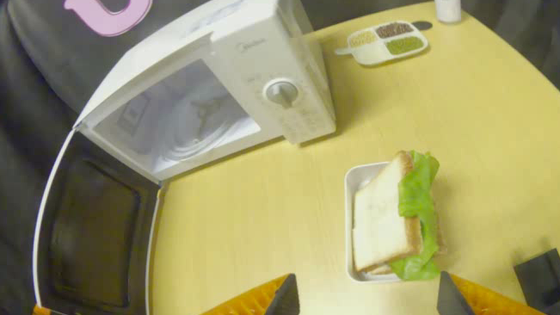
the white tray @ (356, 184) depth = 34.5 cm
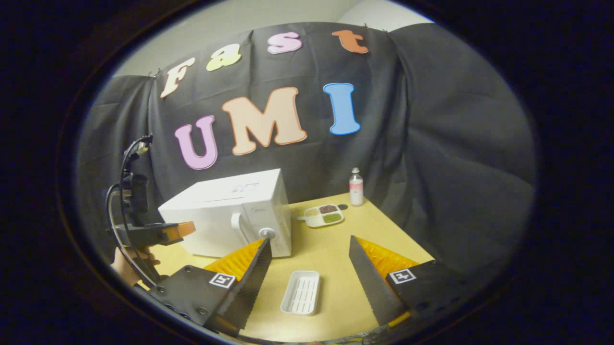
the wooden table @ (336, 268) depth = 35.6 cm
